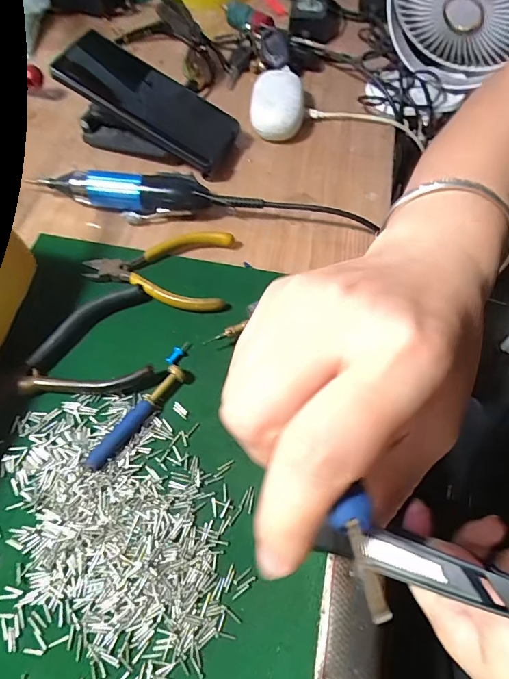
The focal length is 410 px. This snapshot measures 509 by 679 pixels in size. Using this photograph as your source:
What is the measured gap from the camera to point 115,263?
1.141 feet

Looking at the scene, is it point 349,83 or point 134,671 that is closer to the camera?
point 134,671

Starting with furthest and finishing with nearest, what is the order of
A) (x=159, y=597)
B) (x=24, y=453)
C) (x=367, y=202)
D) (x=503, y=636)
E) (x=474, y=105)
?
1. (x=367, y=202)
2. (x=24, y=453)
3. (x=159, y=597)
4. (x=474, y=105)
5. (x=503, y=636)

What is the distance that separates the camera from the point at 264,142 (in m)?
0.44

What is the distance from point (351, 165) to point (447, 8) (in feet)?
0.58

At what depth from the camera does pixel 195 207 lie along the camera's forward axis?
0.37 m

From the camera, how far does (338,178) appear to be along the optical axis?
0.41m

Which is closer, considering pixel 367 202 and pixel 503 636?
pixel 503 636

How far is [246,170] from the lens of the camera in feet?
1.38

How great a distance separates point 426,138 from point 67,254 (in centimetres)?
41.3

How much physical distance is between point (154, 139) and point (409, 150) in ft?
0.93

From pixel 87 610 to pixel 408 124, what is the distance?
1.725 ft

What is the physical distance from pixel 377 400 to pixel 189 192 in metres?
0.32

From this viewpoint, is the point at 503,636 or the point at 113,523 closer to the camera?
the point at 503,636

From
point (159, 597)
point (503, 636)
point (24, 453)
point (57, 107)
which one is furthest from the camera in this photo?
point (57, 107)

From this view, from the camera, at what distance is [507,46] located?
0.42 m

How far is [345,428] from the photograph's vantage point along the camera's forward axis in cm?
9.5

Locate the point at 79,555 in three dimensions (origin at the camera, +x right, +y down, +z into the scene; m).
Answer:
(-0.105, 0.130, 0.248)

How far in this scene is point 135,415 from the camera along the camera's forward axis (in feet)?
0.93

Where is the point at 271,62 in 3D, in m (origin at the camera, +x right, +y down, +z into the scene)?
(0.020, -0.324, 0.484)

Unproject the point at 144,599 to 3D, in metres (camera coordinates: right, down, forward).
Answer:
(-0.063, 0.149, 0.236)

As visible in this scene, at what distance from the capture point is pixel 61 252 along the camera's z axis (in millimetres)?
368

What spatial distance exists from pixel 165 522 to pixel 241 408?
0.590ft
